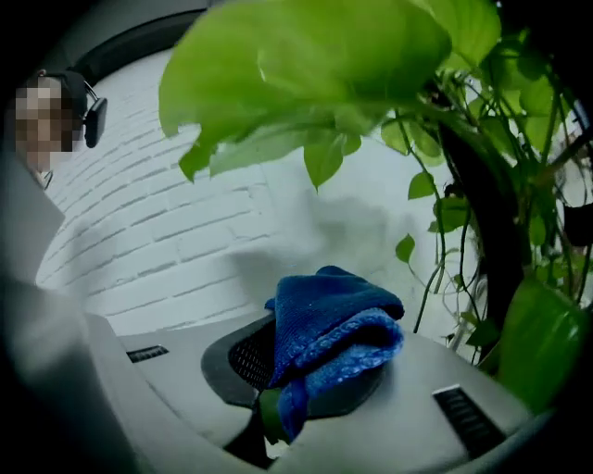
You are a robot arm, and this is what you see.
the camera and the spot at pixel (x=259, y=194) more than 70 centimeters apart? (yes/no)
no
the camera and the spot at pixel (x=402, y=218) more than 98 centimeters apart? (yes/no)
no
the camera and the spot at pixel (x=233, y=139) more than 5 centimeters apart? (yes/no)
yes
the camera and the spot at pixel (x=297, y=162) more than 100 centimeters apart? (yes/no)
no
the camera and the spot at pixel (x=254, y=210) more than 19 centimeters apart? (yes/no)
yes
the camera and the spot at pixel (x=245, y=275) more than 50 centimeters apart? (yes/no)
no
